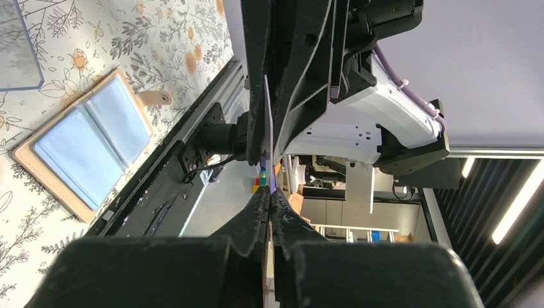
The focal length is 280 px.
Question: Let me know the depth of the spot at pixel <434, 233>. Use a full sentence.
Answer: The camera is separated from the spot at pixel <434, 233> by 186.9 in.

Question: Let me know the depth of the spot at pixel <103, 147>. Use a full sentence.
Answer: The camera is separated from the spot at pixel <103, 147> by 12.3 in.

Question: Let me know the depth of the spot at pixel <223, 153>. Use a full sentence.
Answer: The camera is separated from the spot at pixel <223, 153> by 21.4 in.

Question: Let me know the depth of the spot at pixel <520, 202>. Use a full sentence.
Answer: The camera is separated from the spot at pixel <520, 202> by 116.6 in.

Question: Let me know the depth of the spot at pixel <22, 171>. Use a full sentence.
Answer: The camera is separated from the spot at pixel <22, 171> by 9.4 in.

Question: Let me know the depth of the spot at pixel <117, 47>. Use a full sentence.
Answer: The camera is separated from the spot at pixel <117, 47> by 13.4 in.

Question: Please estimate how far the spot at pixel <434, 233> lies from the spot at pixel <117, 47>. Use a full sentence.
Answer: The spot at pixel <434, 233> and the spot at pixel <117, 47> sit about 217.7 in from each other.

Question: Taking depth into account, what's the distance between the spot at pixel <223, 153> and the spot at pixel <231, 118>? Use a full sentence.
Answer: The spot at pixel <231, 118> lies at a distance from the spot at pixel <223, 153> of about 7.8 in.

